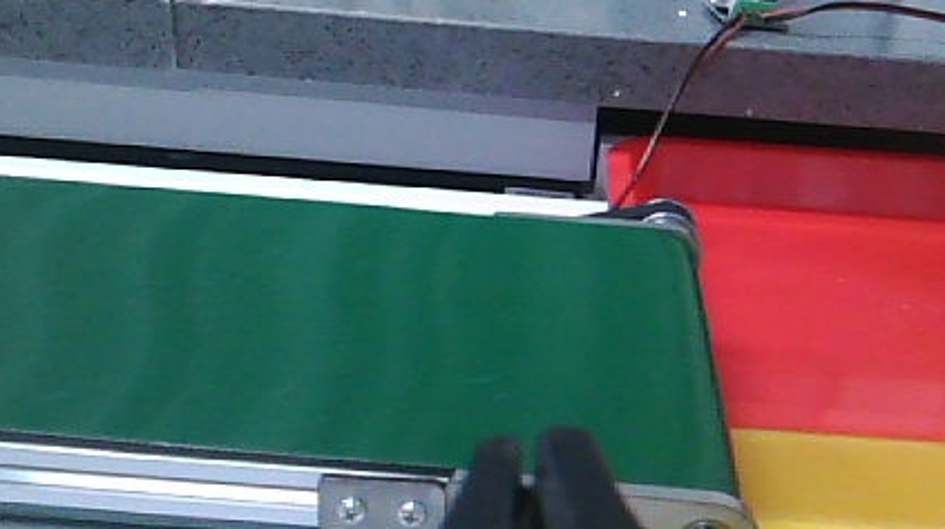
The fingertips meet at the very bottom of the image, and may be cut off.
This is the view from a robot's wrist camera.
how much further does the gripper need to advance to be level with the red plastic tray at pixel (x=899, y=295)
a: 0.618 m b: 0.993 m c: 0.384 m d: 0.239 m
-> c: 0.384 m
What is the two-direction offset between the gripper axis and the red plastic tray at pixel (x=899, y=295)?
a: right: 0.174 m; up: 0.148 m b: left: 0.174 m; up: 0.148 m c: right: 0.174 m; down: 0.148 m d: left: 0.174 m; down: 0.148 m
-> c: right: 0.174 m; down: 0.148 m
